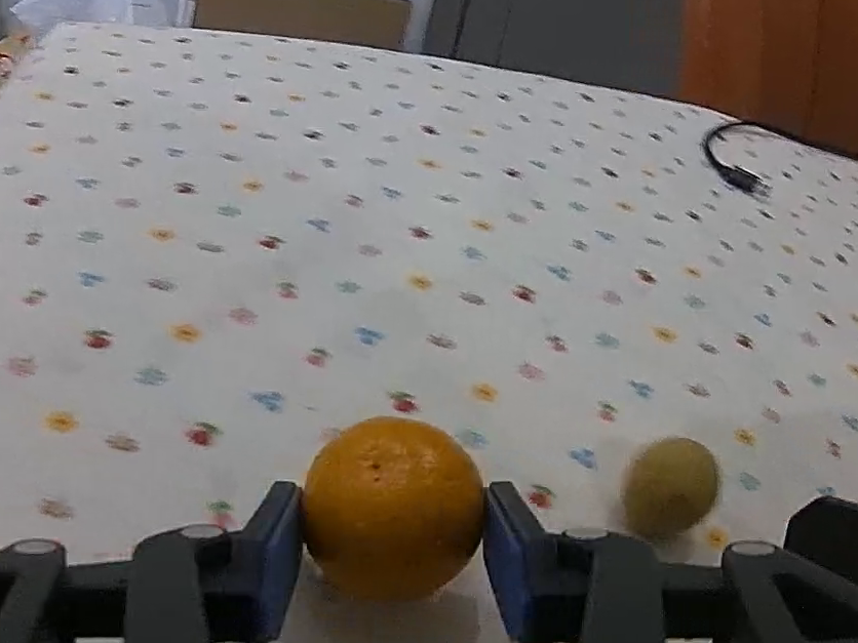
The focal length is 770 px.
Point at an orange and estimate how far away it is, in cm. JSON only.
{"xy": [391, 496], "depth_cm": 13.4}
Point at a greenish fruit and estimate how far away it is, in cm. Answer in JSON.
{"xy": [670, 487], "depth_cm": 18.3}
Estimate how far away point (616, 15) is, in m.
1.538
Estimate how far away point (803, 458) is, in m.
0.226
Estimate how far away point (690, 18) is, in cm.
49.0
